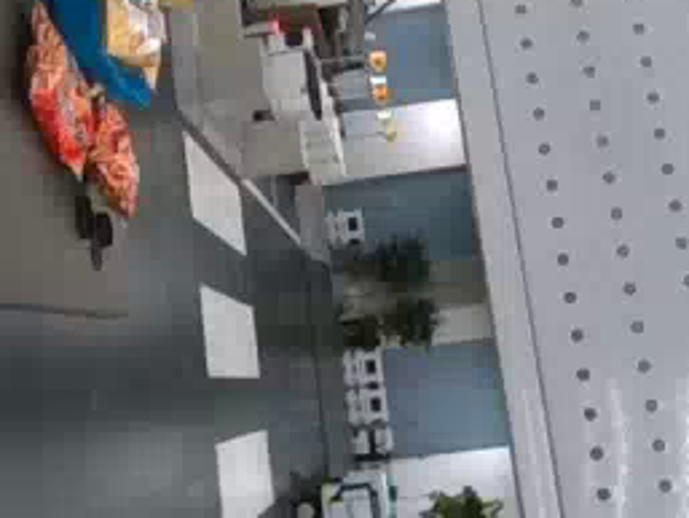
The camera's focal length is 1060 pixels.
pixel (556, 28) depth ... 17.8 in
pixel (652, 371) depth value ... 16.9 in
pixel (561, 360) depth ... 17.0 in
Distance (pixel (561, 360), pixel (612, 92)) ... 4.5 in
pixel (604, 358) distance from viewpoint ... 17.0 in
